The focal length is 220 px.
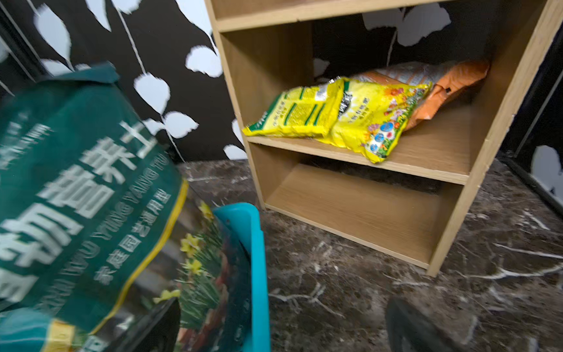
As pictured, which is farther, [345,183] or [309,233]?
[345,183]

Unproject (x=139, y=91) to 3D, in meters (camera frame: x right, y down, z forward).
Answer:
(-0.396, -0.217, 0.611)

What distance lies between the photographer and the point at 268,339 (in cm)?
20.0

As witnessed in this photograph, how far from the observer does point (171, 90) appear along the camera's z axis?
596 mm

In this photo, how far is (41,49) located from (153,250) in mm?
744

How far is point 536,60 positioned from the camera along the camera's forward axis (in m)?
0.15

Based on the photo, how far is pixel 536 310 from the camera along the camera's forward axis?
0.27 metres

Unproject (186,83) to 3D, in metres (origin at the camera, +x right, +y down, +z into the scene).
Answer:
(-0.250, -0.227, 0.580)

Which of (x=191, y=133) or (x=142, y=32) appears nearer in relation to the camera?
(x=142, y=32)

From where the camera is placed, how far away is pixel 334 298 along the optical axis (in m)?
0.32

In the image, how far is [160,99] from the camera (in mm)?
613

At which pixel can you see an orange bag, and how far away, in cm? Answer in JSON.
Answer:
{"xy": [453, 80], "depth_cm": 24.7}

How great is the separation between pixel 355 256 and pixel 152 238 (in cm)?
30.1

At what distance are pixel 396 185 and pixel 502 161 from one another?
0.25 meters

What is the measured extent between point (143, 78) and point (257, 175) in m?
0.44

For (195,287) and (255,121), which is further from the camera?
(255,121)

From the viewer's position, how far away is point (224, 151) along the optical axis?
2.239 feet

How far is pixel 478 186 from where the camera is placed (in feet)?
0.72
